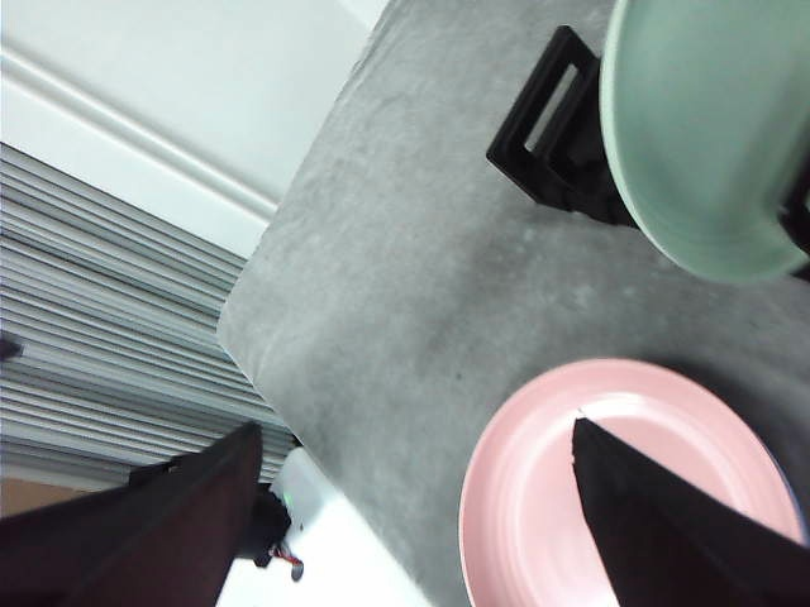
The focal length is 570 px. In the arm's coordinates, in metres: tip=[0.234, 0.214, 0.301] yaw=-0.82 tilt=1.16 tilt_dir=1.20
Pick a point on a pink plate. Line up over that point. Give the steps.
Pink plate: at (529, 553)
Going straight down, the gripper lands at: (798, 585)
Error right in the image ≈ -0.148 m
Error up in the image ≈ 0.033 m
Image right, in the arm's axes = (cos(yaw), sin(yaw)) = (cos(-0.82), sin(-0.82)) = (0.682, -0.731)
Image up, in the arm's axes = (-sin(yaw), cos(yaw)) = (0.731, 0.682)
Move = error right × image right + error up × image up = -0.148 × (0.682, -0.731) + 0.033 × (0.731, 0.682) = (-0.077, 0.131) m
New position = tip + move = (0.234, 0.214) + (-0.077, 0.131) = (0.157, 0.345) m
Distance to move = √((-0.077)² + 0.131²) = 0.152 m
Lined up before moving (within 0.02 m)? 0.152 ≥ 0.02, so no
